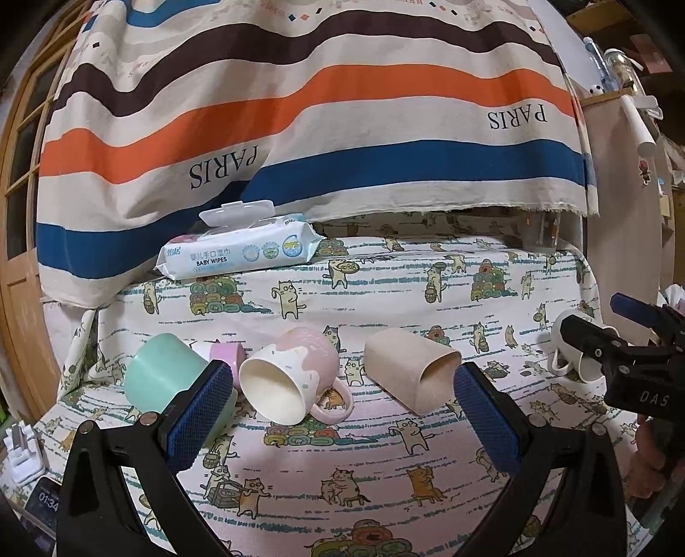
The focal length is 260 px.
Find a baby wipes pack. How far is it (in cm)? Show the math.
Pixel: (279, 240)
Edges: (235, 229), (242, 271)
Span in the image = √((242 - 235)² + (271 - 229)²) = 43 px
Actual span ≈ 5.1 cm
Depth = focal length × actual span / span in the image = 260 × 5.1 / 43 = 30.8 cm
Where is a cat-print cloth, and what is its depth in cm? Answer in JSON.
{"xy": [393, 480], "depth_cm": 16.9}
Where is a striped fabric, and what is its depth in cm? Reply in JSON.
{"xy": [326, 109], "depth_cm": 31.6}
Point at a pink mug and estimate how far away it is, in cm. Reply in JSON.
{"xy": [305, 354], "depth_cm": 25.3}
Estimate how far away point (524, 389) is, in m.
0.252
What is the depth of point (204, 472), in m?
0.169
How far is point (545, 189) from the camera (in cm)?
30.3
